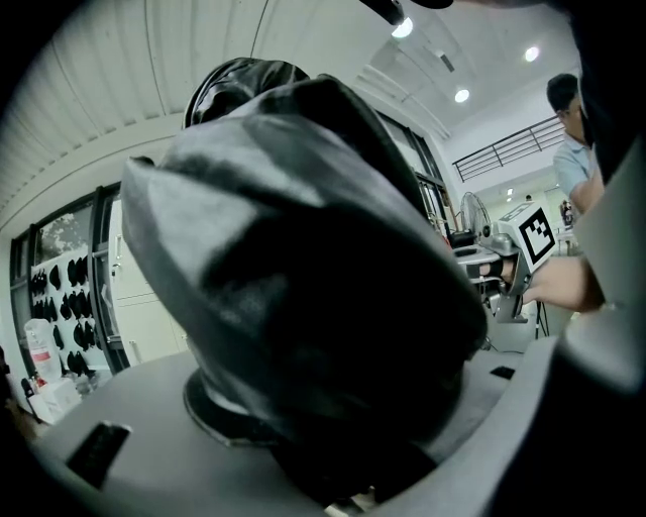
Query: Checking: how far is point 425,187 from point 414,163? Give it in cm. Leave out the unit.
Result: 80
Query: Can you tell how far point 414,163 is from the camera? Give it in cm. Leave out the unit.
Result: 323
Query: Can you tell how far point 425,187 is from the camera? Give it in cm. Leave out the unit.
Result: 304
